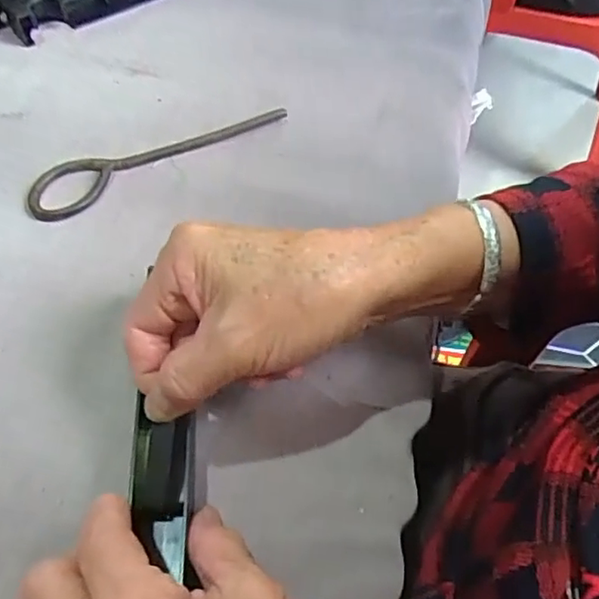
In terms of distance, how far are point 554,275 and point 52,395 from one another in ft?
0.820

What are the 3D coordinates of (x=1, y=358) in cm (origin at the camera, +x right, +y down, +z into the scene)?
(-15.3, 3.0, 31.6)

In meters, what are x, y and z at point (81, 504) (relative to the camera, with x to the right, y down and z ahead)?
(-0.098, 0.092, 0.273)

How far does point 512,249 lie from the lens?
0.878 ft

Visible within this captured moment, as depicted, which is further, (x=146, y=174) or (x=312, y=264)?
(x=146, y=174)

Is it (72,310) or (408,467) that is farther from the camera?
(72,310)

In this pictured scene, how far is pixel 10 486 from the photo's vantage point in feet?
0.909

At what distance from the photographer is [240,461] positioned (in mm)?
288

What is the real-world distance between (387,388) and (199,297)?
0.403 feet

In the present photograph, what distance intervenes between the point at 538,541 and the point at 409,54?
351mm

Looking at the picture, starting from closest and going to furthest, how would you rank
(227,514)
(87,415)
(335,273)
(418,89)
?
(335,273), (227,514), (87,415), (418,89)

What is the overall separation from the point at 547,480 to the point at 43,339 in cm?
25.9

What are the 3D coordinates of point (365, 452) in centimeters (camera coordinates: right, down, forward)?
(3.2, 7.2, 28.6)

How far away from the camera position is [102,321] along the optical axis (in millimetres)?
330

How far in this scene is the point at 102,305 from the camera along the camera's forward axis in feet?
1.100

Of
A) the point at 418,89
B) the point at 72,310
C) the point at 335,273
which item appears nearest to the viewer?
the point at 335,273

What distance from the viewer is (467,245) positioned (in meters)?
0.253

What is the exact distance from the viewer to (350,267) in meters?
0.233

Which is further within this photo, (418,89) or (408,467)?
(418,89)

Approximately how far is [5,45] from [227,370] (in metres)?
0.384

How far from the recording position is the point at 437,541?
34.5cm

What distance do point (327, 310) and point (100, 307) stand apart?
0.159 metres

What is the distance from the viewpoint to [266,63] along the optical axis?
45.9 cm
